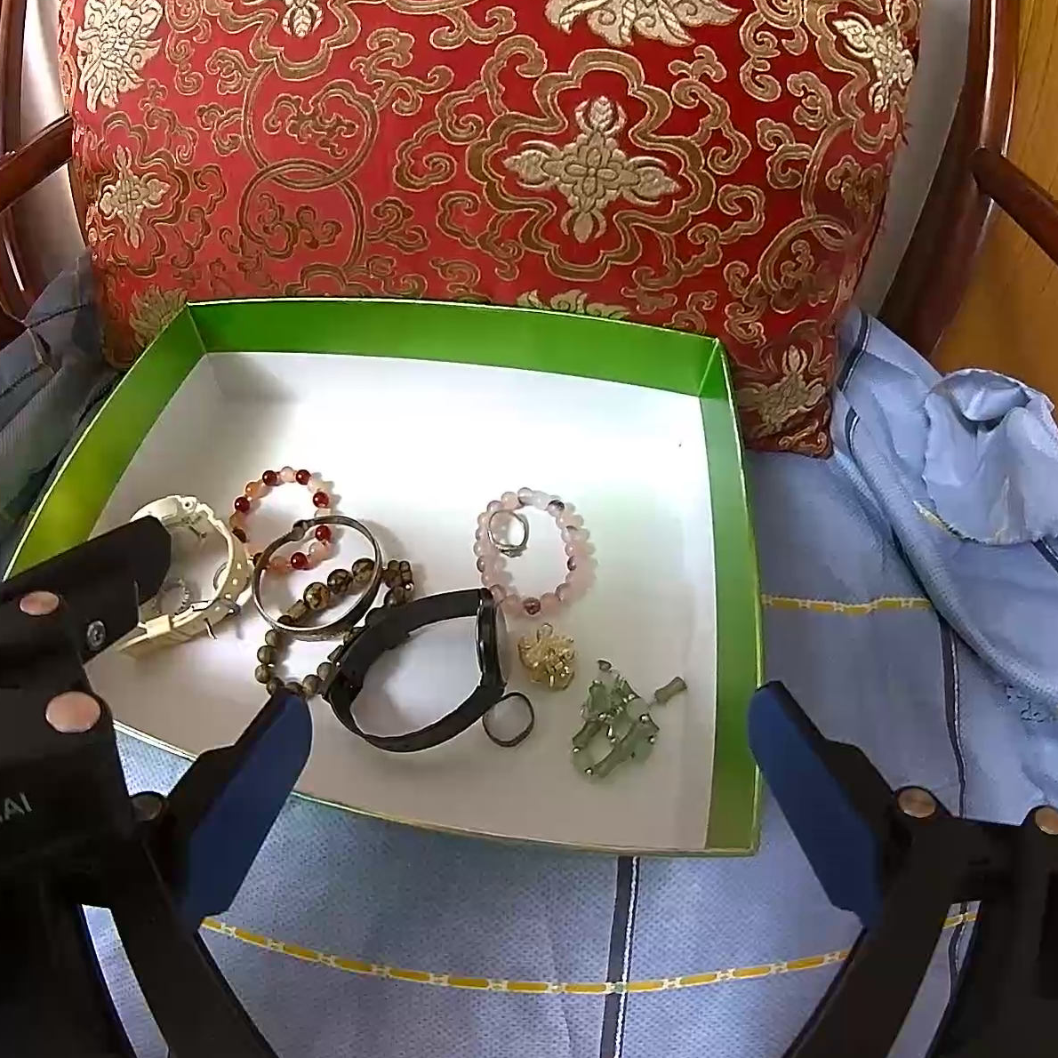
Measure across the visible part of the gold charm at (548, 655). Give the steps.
True size: about 2.5 cm
Opposite edges: (535, 631), (566, 686)
Apparent size = sqrt((566 - 535)^2 + (686 - 631)^2) = 63 px
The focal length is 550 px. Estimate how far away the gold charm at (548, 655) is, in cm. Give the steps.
Distance = focal length * true size / apparent size = 550 * 2.5 / 63 = 21.8 cm
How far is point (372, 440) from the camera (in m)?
0.273
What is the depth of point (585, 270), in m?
0.204
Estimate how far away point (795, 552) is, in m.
0.251
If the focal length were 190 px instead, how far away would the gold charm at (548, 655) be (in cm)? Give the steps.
Distance = focal length * true size / apparent size = 190 * 2.5 / 63 = 7.5 cm
